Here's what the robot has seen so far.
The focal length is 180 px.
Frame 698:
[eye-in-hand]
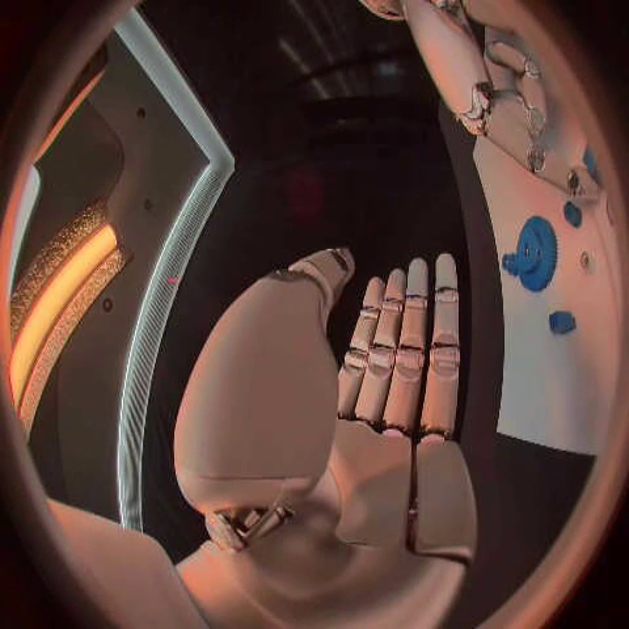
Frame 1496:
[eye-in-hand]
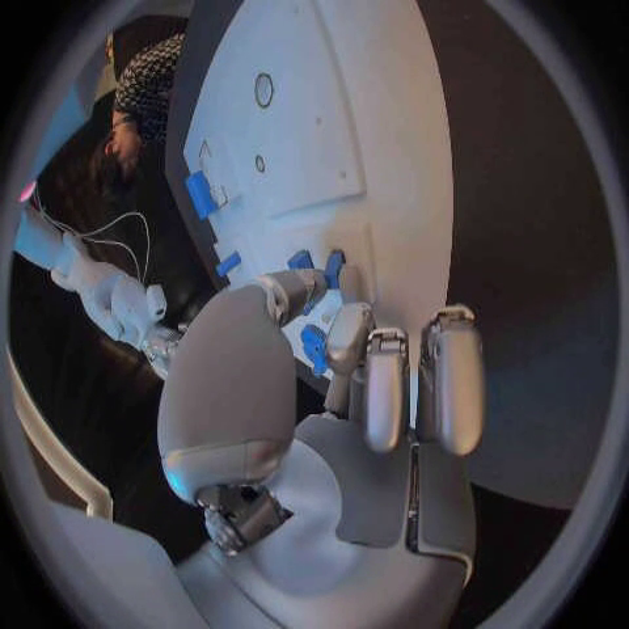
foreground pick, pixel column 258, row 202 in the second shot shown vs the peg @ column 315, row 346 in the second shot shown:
pixel column 258, row 202 in the second shot shown
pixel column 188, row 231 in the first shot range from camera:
101.3 cm
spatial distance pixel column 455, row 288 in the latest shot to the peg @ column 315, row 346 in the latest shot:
16.7 cm
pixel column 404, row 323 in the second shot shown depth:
13.2 cm
